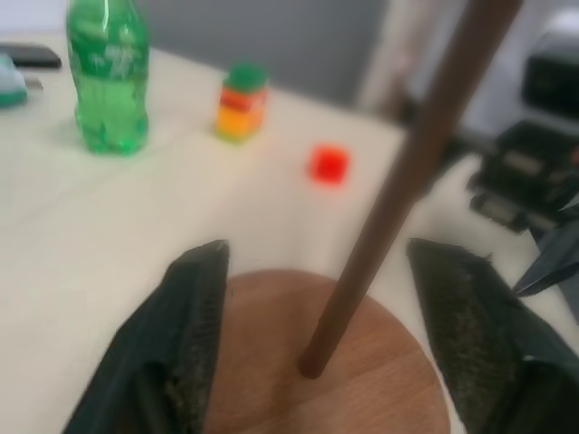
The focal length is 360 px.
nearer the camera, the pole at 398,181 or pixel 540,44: the pole at 398,181
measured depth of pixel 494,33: 78 mm
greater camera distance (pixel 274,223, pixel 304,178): pixel 304,178
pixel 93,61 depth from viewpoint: 267 mm
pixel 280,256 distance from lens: 243 mm
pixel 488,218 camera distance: 231 mm
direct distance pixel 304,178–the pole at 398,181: 245 mm
